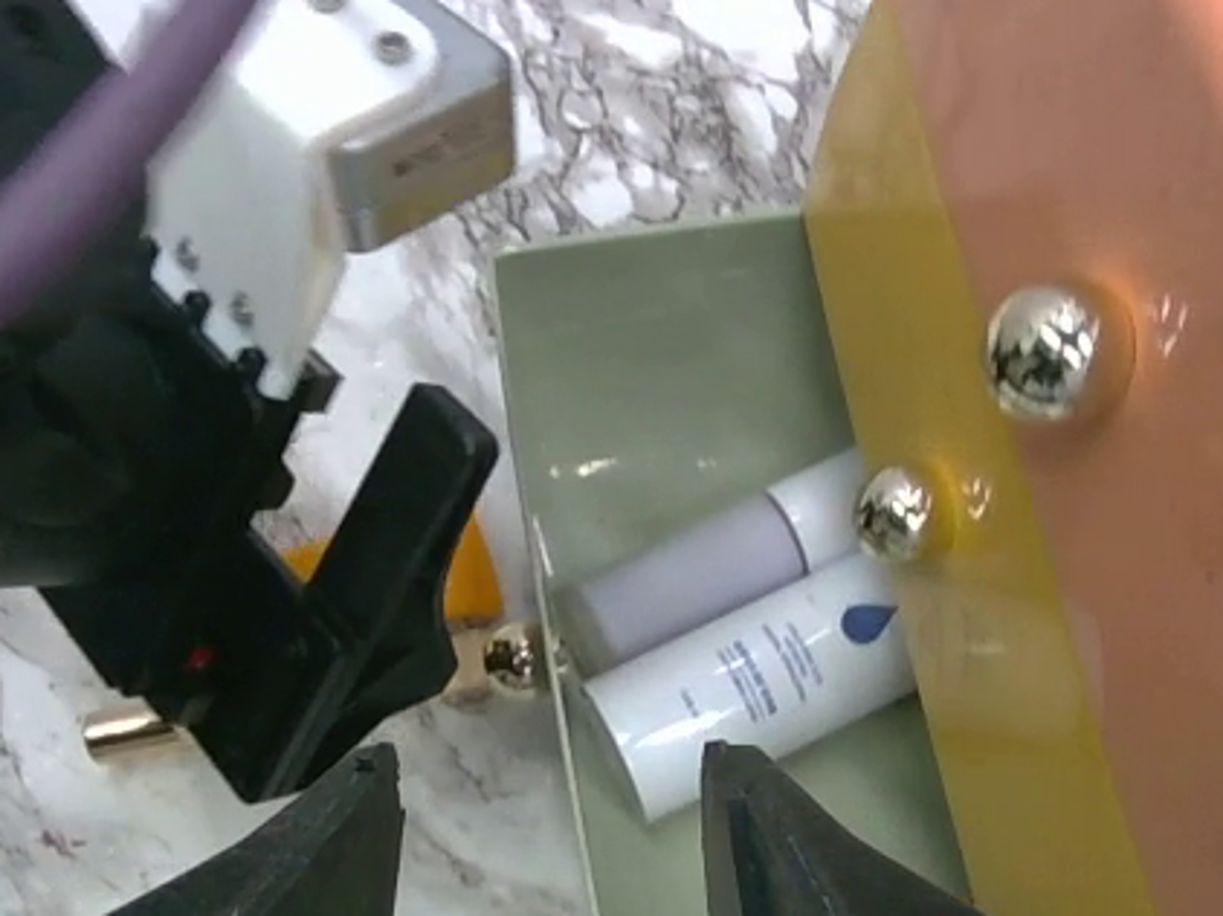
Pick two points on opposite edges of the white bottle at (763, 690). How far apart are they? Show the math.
True size: about 4.1 cm
Endpoints: (727, 618), (793, 751)
Apparent size = sqrt((793 - 727)^2 + (751 - 618)^2) = 148 px
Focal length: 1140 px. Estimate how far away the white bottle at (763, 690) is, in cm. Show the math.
Depth = focal length * true size / apparent size = 1140 * 4.1 / 148 = 31.6 cm
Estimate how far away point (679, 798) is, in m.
0.312
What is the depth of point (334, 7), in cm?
18.8
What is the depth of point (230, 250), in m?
0.199
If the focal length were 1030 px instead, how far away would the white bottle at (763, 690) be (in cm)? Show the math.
Depth = focal length * true size / apparent size = 1030 * 4.1 / 148 = 28.5 cm
